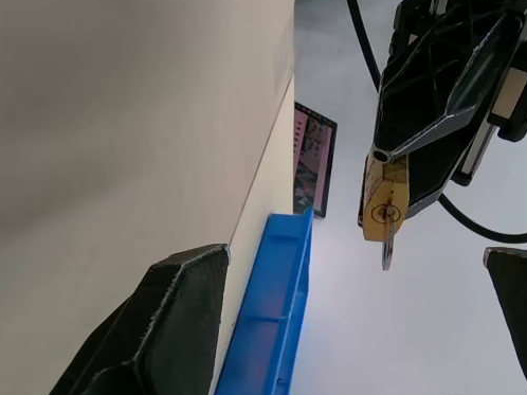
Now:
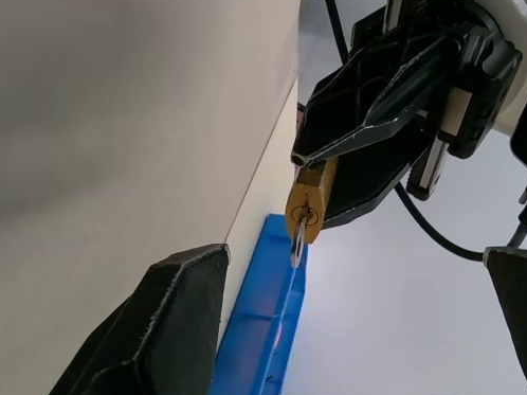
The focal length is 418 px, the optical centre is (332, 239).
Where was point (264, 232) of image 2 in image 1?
[266, 233]
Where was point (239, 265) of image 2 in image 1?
[243, 267]
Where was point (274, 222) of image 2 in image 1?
[277, 222]
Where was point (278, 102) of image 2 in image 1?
[276, 100]
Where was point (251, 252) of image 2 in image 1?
[254, 254]
